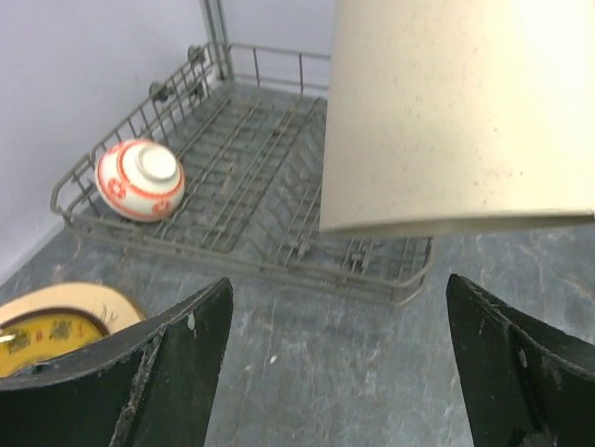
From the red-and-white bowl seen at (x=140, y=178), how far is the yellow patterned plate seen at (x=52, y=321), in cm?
18.7 cm

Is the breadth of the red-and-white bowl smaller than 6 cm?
no

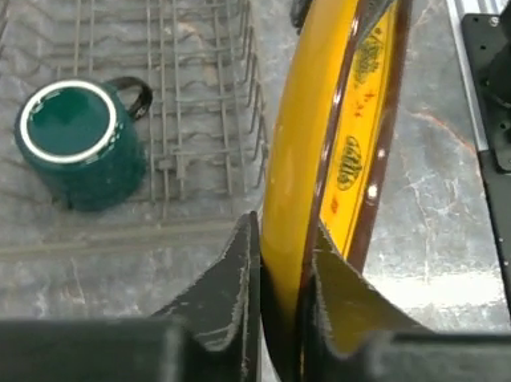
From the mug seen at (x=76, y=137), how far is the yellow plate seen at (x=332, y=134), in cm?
32.6 cm

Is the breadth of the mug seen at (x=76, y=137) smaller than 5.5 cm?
no

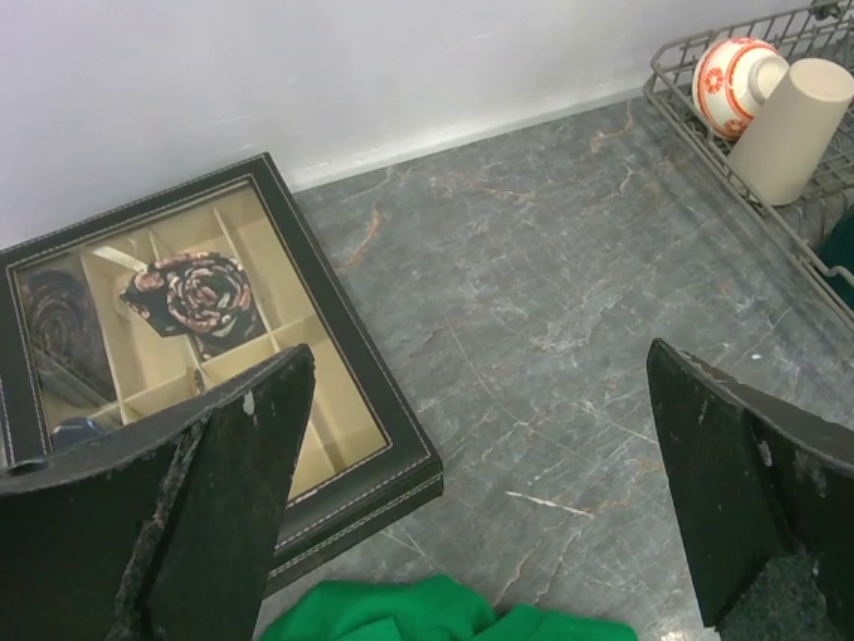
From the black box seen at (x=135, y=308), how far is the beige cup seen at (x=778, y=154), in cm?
59.2 cm

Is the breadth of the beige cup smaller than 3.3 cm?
no

